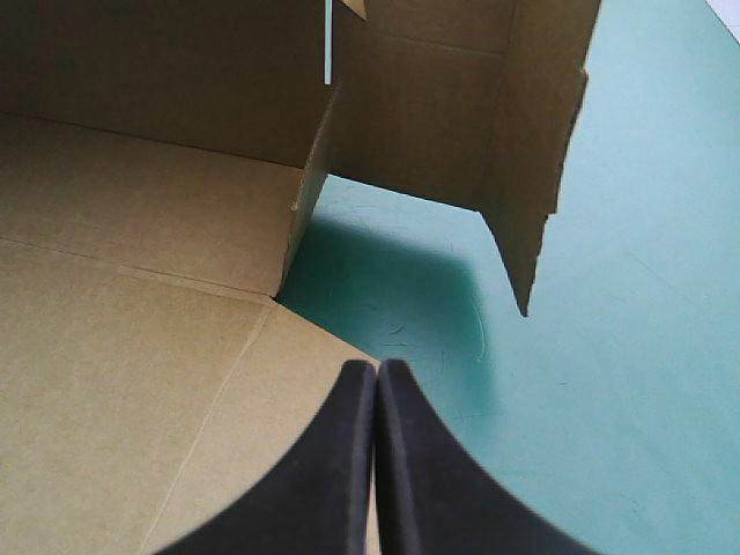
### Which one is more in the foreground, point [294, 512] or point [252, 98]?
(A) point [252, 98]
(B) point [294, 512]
B

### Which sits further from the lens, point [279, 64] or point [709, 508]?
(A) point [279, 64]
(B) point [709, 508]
A

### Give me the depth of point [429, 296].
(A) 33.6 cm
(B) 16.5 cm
A

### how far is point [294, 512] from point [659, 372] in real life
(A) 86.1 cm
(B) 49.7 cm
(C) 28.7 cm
C

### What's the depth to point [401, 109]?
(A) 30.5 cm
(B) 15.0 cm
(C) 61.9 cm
A

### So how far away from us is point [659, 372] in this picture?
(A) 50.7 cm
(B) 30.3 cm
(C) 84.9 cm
B

